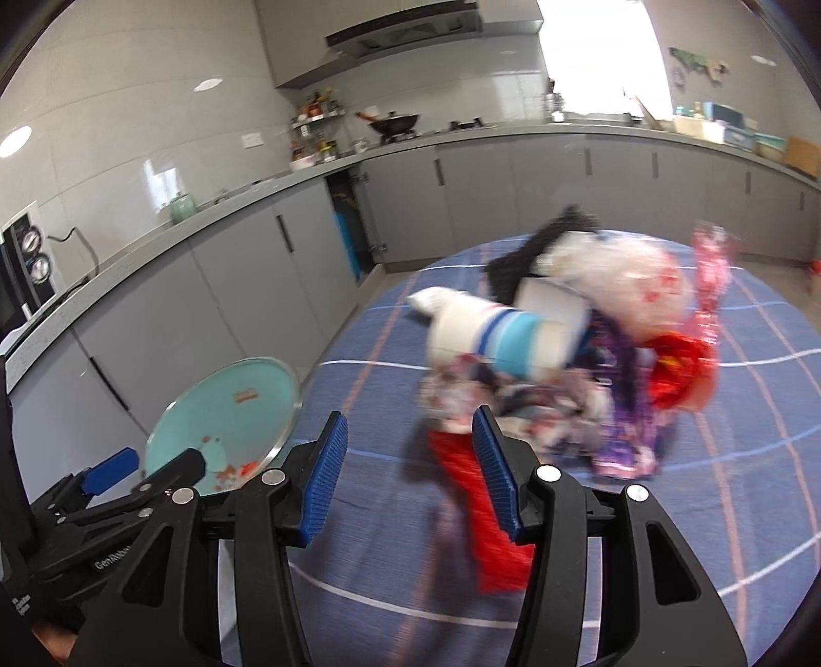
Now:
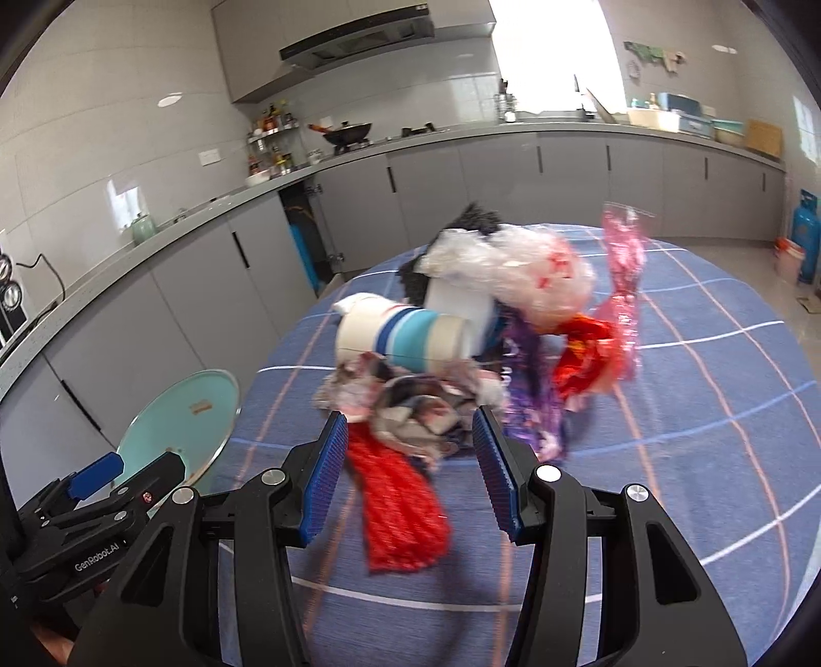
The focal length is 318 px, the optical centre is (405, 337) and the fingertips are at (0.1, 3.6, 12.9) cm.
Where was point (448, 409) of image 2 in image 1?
[558, 421]
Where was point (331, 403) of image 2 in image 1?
[442, 411]
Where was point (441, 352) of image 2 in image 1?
[547, 359]
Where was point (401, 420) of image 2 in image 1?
[515, 431]
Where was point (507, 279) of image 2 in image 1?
[619, 290]
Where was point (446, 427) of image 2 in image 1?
[554, 439]
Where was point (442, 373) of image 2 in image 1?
[550, 382]
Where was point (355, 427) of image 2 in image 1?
[459, 437]
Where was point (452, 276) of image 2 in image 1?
[571, 281]
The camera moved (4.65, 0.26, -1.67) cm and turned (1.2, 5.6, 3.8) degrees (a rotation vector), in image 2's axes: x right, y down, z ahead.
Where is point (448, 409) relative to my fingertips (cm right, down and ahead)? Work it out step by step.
Match in image 1: (558, 421)
Lens distortion: too large to triangulate
Depth ≈ 17.7 cm
Right of the camera ≈ 2.5 cm
Down from the camera ≈ 4.2 cm
Offset = (right, down, depth) - fingertips = (2.5, 4.2, 17.7) - (0.1, 3.6, 12.9) = (2.4, 0.6, 4.8) cm
Between the fingers? no
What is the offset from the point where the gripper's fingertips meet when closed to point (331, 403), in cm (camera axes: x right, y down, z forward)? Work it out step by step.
Match in image 1: (442, 411)
Lens distortion: small
Corrected for the turn = (442, 411) rotated by (-1.2, -5.6, -3.8) degrees = (416, 416)
Shift in x = 416 - 331 = 85 px
Pixels from centre = 416 - 405 = 11 px
Depth = (focal length * move right - pixels from centre * move ahead) / shift = (318 * 4.65 - 11 * (-1.67)) / 85 = (1478.7 - (-18.37)) / 85 = 1497.07 / 85 = 17.6 cm
Right of the camera ≈ -4.2 cm
Down from the camera ≈ 3.8 cm
Offset = (right, down, depth) - fingertips = (-4.2, 3.8, 17.6) - (0.1, 3.6, 12.9) = (-4.3, 0.2, 4.7) cm
Between the fingers? no
